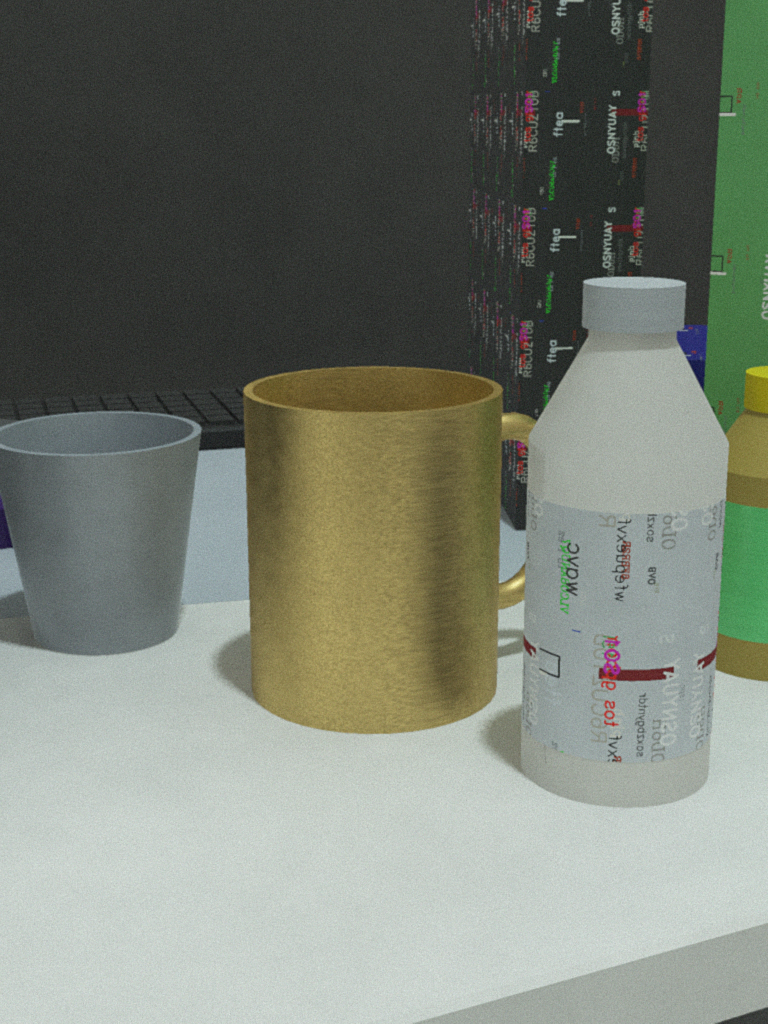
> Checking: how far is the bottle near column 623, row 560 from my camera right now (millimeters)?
423
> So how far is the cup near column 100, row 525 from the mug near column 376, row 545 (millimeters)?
125
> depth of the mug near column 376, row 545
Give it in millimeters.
479
